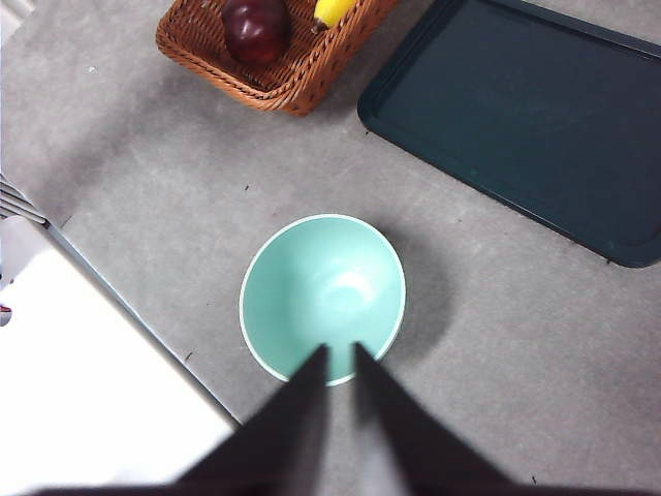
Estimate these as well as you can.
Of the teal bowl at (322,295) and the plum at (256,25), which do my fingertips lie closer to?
the teal bowl
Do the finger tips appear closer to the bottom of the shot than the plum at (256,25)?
yes
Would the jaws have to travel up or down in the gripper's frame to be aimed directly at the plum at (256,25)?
up
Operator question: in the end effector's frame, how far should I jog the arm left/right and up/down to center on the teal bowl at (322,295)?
left by 13 mm and down by 96 mm
